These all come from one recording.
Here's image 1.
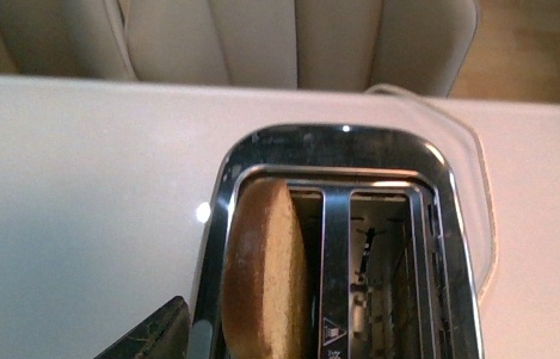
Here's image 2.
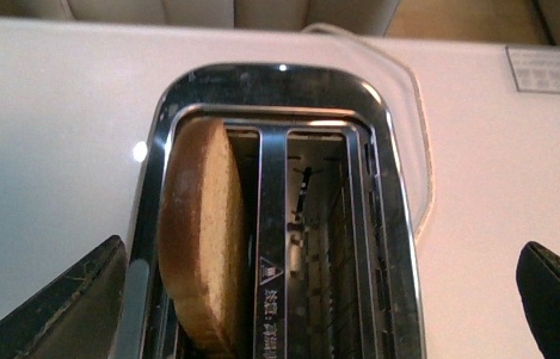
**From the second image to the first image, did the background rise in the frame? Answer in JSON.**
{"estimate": "no"}

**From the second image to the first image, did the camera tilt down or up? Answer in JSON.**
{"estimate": "up"}

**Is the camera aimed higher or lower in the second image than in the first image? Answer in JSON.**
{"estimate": "lower"}

